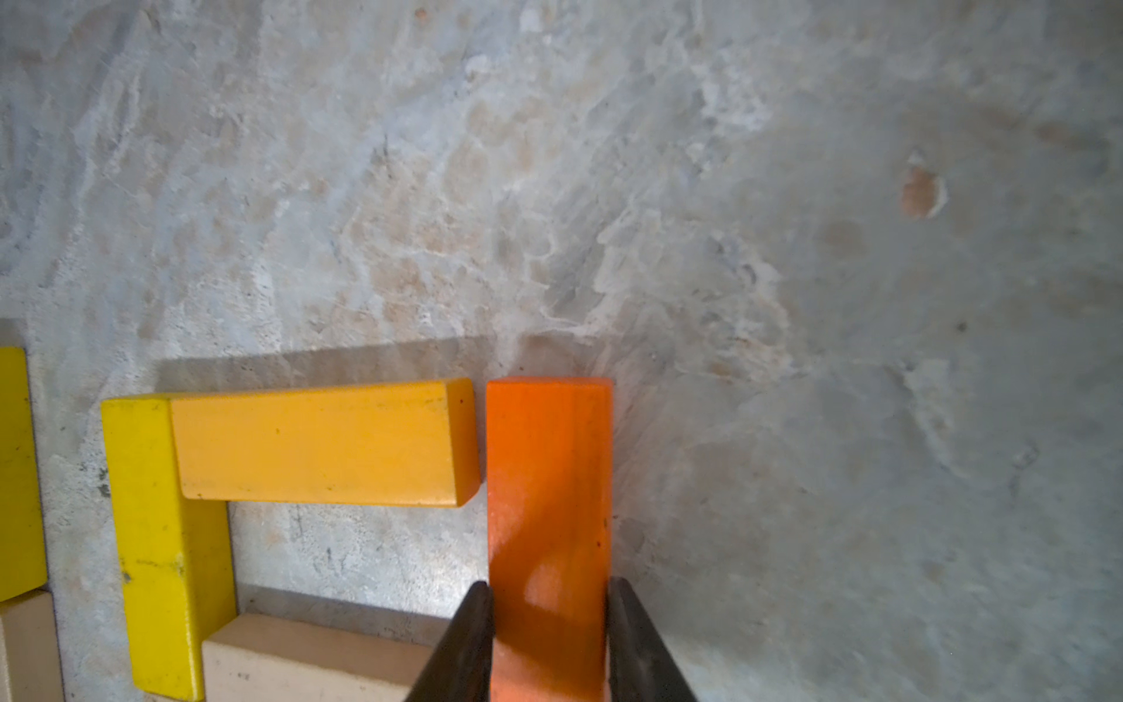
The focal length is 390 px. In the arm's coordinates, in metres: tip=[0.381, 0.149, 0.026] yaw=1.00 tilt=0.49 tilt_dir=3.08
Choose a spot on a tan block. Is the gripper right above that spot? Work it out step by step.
Tan block: pixel (271, 659)
Going straight down, the gripper lands at: (546, 596)
Offset right in the picture ≈ -0.085 m
Offset up in the picture ≈ -0.031 m
Picture right, in the arm's axes = (cos(yaw), sin(yaw)) = (cos(1.00), sin(1.00)) = (0.540, 0.841)
Picture up, in the arm's axes = (-sin(yaw), cos(yaw)) = (-0.841, 0.540)
Move = offset right * picture right + offset up * picture up = -0.085 * (0.540, 0.841) + (-0.031) * (-0.841, 0.540) = (-0.020, -0.088) m
Target = tip + move = (0.381, 0.149) + (-0.020, -0.088) = (0.361, 0.061) m
Length of the move = sqrt((-0.020)^2 + (-0.088)^2) = 0.090 m
Lined up (within 0.02 m)? 0.090 >= 0.02, so no
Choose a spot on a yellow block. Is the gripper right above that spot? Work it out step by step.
Yellow block: pixel (173, 532)
Going straight down, the gripper lands at: (546, 596)
Offset right in the picture ≈ -0.119 m
Offset up in the picture ≈ 0.002 m
Picture right, in the arm's axes = (cos(yaw), sin(yaw)) = (cos(1.00), sin(1.00)) = (0.540, 0.841)
Picture up, in the arm's axes = (-sin(yaw), cos(yaw)) = (-0.841, 0.540)
Move = offset right * picture right + offset up * picture up = -0.119 * (0.540, 0.841) + 0.002 * (-0.841, 0.540) = (-0.066, -0.099) m
Target = tip + move = (0.381, 0.149) + (-0.066, -0.099) = (0.315, 0.050) m
Length of the move = sqrt((-0.066)^2 + (-0.099)^2) = 0.119 m
Lined up (within 0.02 m)? 0.119 >= 0.02, so no
